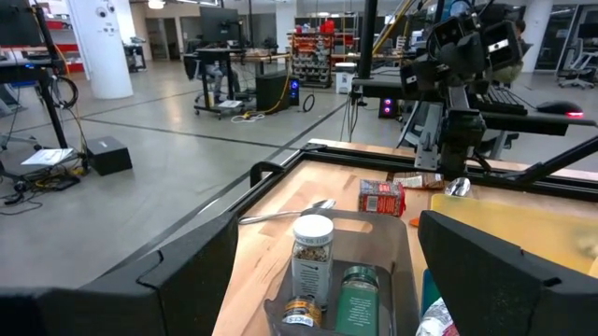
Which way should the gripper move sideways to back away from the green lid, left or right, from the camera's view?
left

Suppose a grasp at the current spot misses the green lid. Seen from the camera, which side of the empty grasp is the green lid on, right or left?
right

